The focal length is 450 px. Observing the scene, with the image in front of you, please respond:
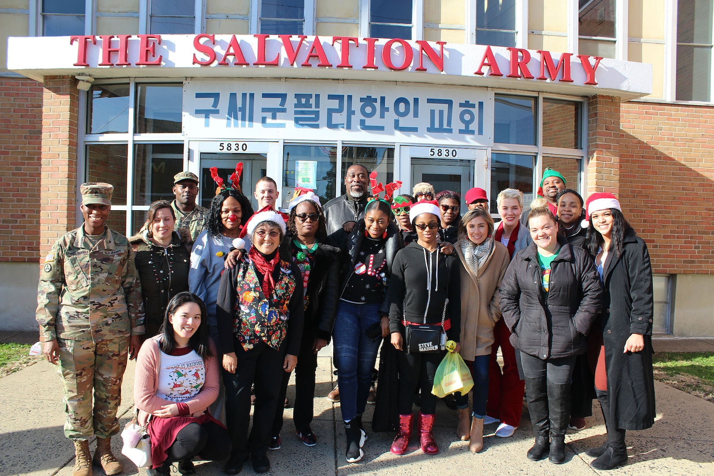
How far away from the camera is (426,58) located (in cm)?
570

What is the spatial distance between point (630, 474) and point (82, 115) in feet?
23.6

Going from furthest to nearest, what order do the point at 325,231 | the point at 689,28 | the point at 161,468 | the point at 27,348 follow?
the point at 689,28 > the point at 27,348 > the point at 325,231 > the point at 161,468

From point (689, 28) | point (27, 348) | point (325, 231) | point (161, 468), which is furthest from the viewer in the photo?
point (689, 28)

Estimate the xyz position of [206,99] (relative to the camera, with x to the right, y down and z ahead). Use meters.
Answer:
(-2.01, -1.86, 6.00)

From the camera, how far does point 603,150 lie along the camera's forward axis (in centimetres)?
634

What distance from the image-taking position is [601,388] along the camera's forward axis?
3.18 metres

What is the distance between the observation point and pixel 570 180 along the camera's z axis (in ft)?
21.7

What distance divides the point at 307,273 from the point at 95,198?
4.95 ft

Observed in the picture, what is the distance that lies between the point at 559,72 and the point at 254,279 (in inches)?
199

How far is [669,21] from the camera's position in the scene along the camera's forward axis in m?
7.25

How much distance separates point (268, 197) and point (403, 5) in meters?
4.43

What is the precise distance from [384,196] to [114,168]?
4418mm

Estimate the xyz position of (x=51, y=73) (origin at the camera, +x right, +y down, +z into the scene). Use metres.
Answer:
(-3.97, -2.13, 5.82)

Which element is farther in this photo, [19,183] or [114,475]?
[19,183]

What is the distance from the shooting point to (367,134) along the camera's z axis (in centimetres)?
605

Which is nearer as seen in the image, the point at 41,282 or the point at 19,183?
the point at 41,282

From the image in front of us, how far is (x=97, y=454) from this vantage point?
3.03 m

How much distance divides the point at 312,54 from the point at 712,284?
7.28m

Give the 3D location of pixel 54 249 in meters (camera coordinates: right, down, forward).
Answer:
(-1.97, 0.08, 2.93)

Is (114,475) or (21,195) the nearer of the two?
(114,475)

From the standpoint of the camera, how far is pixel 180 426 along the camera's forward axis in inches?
110

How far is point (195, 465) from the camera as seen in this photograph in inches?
120
